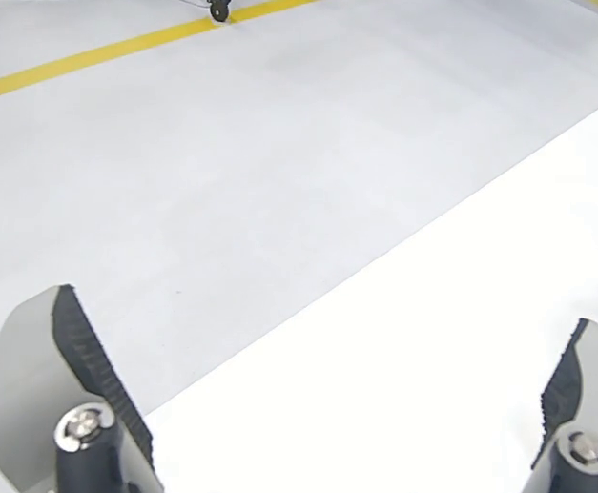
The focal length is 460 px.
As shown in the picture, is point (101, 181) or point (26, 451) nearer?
point (26, 451)

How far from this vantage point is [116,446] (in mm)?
83

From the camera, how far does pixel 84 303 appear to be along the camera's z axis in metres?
1.072

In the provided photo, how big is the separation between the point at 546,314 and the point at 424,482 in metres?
0.202

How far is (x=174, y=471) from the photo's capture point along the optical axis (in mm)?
277

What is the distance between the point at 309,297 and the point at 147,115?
851 millimetres

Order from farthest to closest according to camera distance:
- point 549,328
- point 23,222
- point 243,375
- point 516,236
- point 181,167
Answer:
point 181,167, point 23,222, point 516,236, point 549,328, point 243,375

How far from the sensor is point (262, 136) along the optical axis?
151.6cm

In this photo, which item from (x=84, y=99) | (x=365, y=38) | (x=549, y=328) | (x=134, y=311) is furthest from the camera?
(x=365, y=38)

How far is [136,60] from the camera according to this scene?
1757 millimetres

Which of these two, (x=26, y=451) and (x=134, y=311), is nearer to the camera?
(x=26, y=451)

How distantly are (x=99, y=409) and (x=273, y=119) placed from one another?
61.32 inches

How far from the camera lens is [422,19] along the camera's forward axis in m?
2.190

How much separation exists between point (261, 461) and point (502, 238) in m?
0.318

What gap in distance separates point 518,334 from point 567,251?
0.133m

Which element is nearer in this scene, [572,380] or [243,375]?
[572,380]

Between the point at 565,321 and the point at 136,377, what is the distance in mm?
841

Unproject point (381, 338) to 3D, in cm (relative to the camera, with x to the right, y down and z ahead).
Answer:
(6.6, 7.4, 35.8)

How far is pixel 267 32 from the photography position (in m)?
1.969

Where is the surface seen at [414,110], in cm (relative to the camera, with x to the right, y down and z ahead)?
(41.9, -49.3, 168.6)

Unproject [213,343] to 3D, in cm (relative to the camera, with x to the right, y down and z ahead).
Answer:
(-19.1, 21.7, 102.4)

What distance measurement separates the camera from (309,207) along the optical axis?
132.5cm

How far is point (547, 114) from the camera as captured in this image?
5.757 feet
